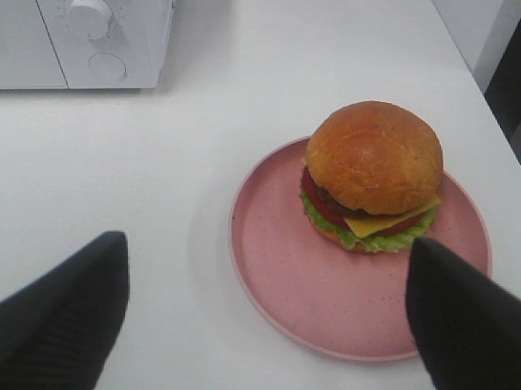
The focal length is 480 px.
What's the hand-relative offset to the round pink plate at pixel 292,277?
Right 1.8 cm, down 15.4 cm, forward 20.5 cm.
